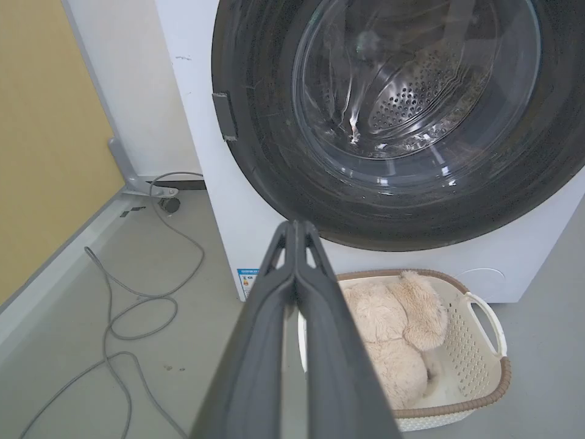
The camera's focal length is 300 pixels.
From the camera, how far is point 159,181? Estimated at 116.2 cm.
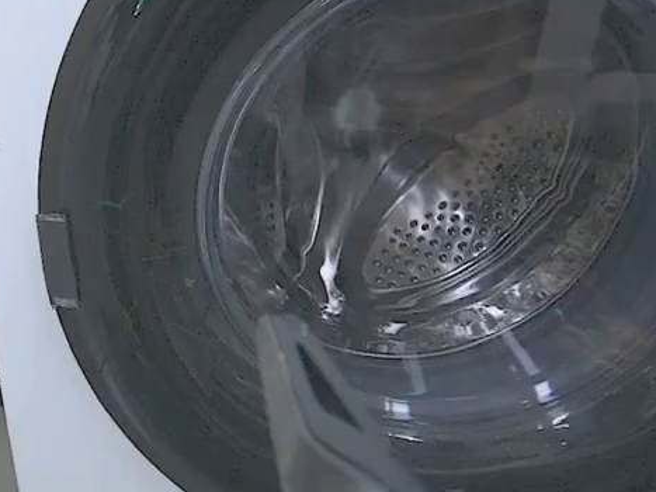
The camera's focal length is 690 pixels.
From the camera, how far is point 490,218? Estimated at 49.6 cm.
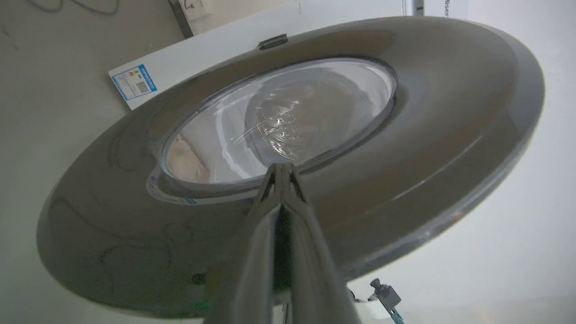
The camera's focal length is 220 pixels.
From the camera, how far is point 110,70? Estimated at 56.3 cm.
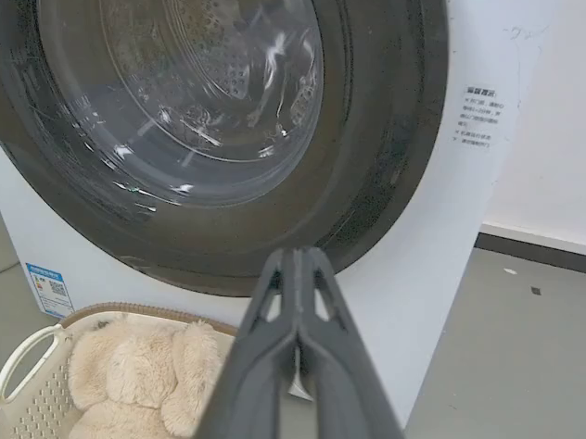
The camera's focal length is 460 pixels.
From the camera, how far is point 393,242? Estimated at 44.8 cm.
